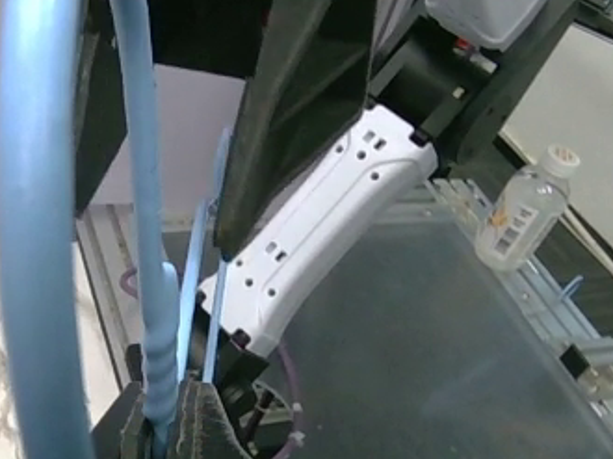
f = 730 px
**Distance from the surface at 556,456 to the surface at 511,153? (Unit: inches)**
About 88.5in.

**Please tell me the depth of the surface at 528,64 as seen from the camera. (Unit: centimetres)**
About 52.3cm.

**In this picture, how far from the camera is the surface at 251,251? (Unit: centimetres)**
About 54.1cm.

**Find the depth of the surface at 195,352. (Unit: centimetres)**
About 52.0cm.

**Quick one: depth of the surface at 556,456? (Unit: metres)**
About 0.752m.

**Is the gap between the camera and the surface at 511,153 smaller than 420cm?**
Yes.

